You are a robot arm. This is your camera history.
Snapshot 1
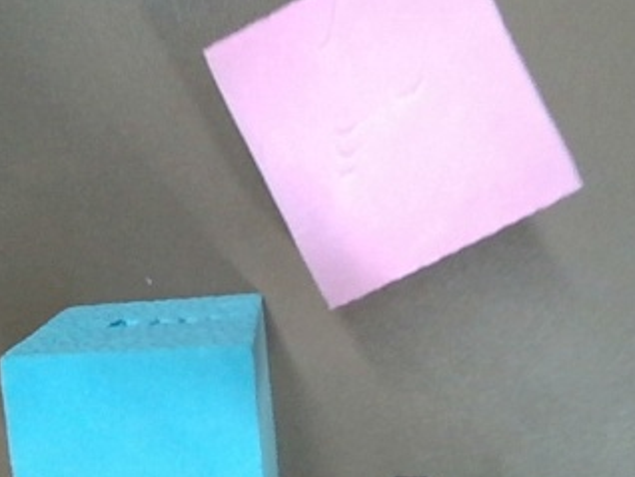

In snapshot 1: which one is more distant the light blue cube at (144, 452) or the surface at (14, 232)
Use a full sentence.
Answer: Checking the light blue cube at (144, 452) against the surface at (14, 232), the farther from the camera turns out to be the surface at (14, 232).
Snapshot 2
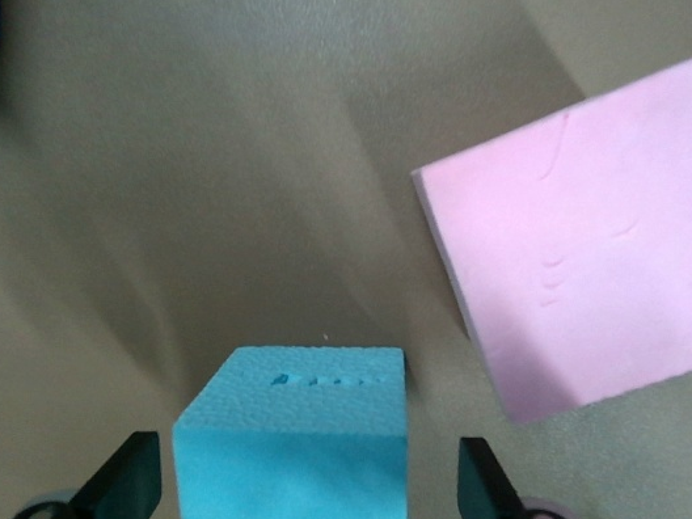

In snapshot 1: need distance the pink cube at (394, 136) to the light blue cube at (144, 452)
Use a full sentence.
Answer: The actual distance between the pink cube at (394, 136) and the light blue cube at (144, 452) is close to 85 mm.
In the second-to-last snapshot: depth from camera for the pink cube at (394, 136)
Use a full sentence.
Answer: The distance between the lens and the pink cube at (394, 136) is 168 mm.
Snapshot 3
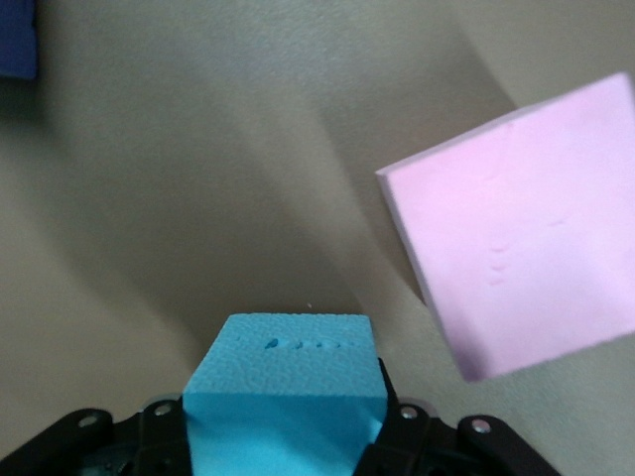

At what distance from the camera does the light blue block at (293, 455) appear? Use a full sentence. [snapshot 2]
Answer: Along the camera's viewing axis, the light blue block at (293, 455) is 121 mm out.
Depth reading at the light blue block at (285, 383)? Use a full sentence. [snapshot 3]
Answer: The scene depth at the light blue block at (285, 383) is 116 mm.
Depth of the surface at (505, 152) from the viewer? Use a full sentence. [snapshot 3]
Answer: The distance from the camera to the surface at (505, 152) is 93 mm.
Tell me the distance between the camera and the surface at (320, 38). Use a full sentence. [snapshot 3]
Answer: By my estimate, the surface at (320, 38) is 146 mm from the camera.
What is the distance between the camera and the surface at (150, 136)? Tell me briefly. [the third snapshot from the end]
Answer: The scene depth at the surface at (150, 136) is 224 mm.
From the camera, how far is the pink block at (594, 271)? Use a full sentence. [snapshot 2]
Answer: Along the camera's viewing axis, the pink block at (594, 271) is 109 mm out.
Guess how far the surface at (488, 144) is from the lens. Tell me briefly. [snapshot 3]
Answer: The surface at (488, 144) sits 93 mm from the camera.
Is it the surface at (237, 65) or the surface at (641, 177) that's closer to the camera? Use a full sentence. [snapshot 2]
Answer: In the depth comparison of the surface at (237, 65) and the surface at (641, 177), the closer one is the surface at (641, 177).
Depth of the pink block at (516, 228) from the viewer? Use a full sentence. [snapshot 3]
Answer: From the lens, the pink block at (516, 228) is about 97 mm away.
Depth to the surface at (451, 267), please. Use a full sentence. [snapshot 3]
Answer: The camera is separated from the surface at (451, 267) by 100 mm.
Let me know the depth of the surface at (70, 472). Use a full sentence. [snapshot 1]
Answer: The surface at (70, 472) lies at roughly 160 mm from the camera.
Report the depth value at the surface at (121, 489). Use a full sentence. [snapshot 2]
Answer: Looking through the camera, the surface at (121, 489) is about 123 mm away.
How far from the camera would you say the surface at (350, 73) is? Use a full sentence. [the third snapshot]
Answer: The distance between the lens and the surface at (350, 73) is 148 mm.
